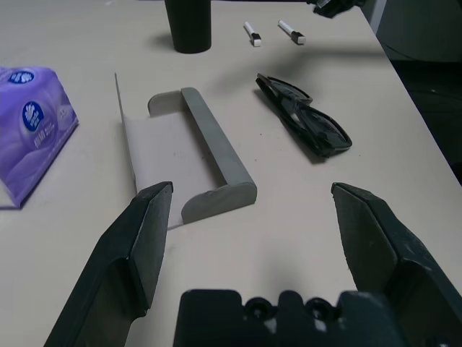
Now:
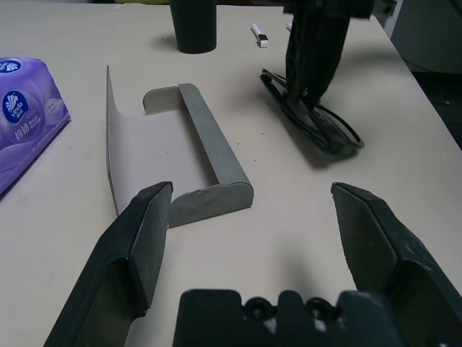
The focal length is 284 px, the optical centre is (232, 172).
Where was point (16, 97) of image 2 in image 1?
[33, 107]
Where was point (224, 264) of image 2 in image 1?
[234, 255]
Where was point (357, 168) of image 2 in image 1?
[348, 165]
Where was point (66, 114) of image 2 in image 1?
[74, 119]
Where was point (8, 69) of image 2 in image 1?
[23, 80]
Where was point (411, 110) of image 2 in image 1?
[395, 109]
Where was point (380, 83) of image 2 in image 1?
[367, 82]
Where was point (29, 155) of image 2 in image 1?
[46, 160]
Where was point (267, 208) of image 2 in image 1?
[269, 204]
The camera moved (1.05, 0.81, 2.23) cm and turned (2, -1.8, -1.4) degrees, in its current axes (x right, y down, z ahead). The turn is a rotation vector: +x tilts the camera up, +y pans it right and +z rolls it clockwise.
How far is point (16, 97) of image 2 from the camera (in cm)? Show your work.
Match in image 1: (33, 107)
Lens distortion: small
With the camera's turn undone = (33, 107) rotated by (-2, 1.8, 1.4) degrees = (49, 114)
Disparity in x = 49 - 16 = 33 px
Pixels from centre = 49 - 232 = -183 px
Depth = (focal length * move right - pixels from centre * move ahead) / disparity = (284 * 1.05 - (-183) * 2.23) / 33 = (298.2 - (-408.09)) / 33 = 706.29 / 33 = 21.4 cm
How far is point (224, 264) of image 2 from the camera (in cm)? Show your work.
Match in image 1: (234, 255)
Lens distortion: small
With the camera's turn undone = (234, 255) rotated by (-2, 1.8, 1.4) degrees = (241, 266)
Disparity in x = 241 - 224 = 17 px
Pixels from centre = 241 - 232 = 9 px
Depth = (focal length * move right - pixels from centre * move ahead) / disparity = (284 * 1.05 - 9 * 2.23) / 17 = (298.2 - 20.07) / 17 = 278.13 / 17 = 16.4 cm
